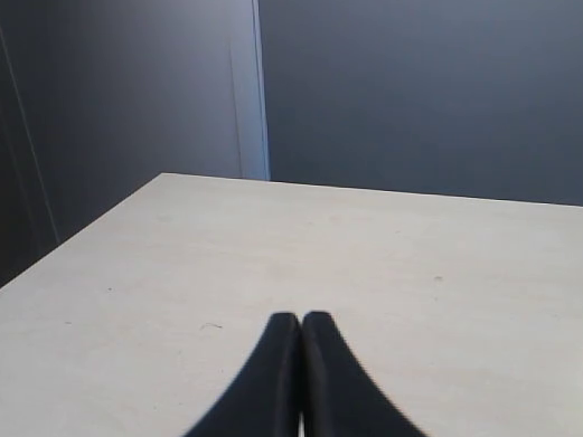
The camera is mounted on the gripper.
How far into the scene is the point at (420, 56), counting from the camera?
90.3 cm
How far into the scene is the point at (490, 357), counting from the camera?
43.1 cm
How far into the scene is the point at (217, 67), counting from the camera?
100.9 cm
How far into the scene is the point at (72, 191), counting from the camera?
135.1 cm
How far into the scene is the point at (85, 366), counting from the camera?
44.0 cm
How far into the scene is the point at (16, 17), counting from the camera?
117.2 cm
